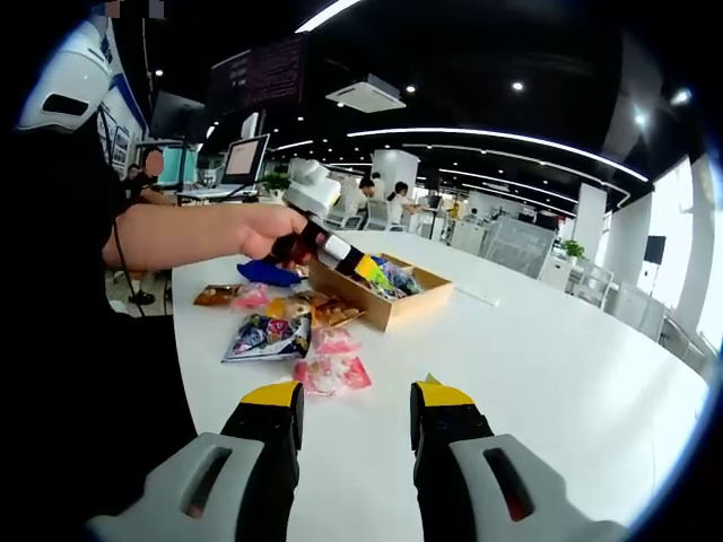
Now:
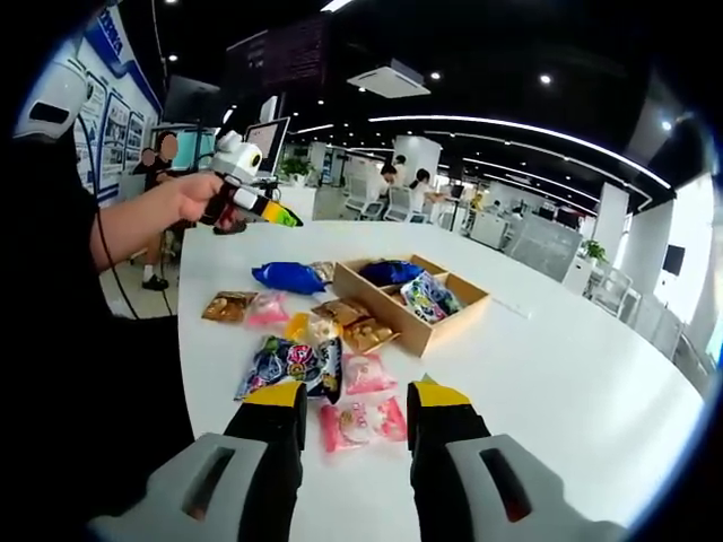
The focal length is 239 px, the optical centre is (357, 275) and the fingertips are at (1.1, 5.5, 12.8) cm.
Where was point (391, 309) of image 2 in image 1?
[357, 293]
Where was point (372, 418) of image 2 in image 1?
[336, 367]
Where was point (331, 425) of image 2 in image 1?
[302, 377]
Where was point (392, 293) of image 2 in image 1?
[358, 279]
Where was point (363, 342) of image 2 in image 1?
[332, 318]
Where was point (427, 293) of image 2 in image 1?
[390, 278]
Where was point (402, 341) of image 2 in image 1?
[367, 318]
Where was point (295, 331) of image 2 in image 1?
[274, 311]
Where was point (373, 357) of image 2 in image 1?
[341, 330]
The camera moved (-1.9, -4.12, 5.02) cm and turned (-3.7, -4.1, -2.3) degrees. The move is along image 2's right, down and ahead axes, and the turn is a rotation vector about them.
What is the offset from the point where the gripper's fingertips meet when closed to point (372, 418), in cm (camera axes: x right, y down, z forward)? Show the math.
Same point in image 1: (336, 367)
Lens distortion: too large to triangulate
Depth ≈ 16.2 cm
Right of the camera ≈ 1.2 cm
Down from the camera ≈ 11.2 cm
Offset = (right, down, depth) - fingertips = (1.2, 11.2, 16.2) - (1.1, 5.5, 12.8) = (0.1, 5.7, 3.4) cm
If I closed now, would that point be between the fingertips? no
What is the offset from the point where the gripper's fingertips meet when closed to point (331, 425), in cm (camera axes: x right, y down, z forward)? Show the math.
Same point in image 1: (302, 377)
Lens distortion: too large to triangulate
Depth ≈ 15.9 cm
Right of the camera ≈ -2.0 cm
Down from the camera ≈ 11.7 cm
Offset = (right, down, depth) - fingertips = (-2.0, 11.7, 15.9) - (1.1, 5.5, 12.8) = (-3.1, 6.2, 3.1) cm
If I closed now, would that point be between the fingertips? no
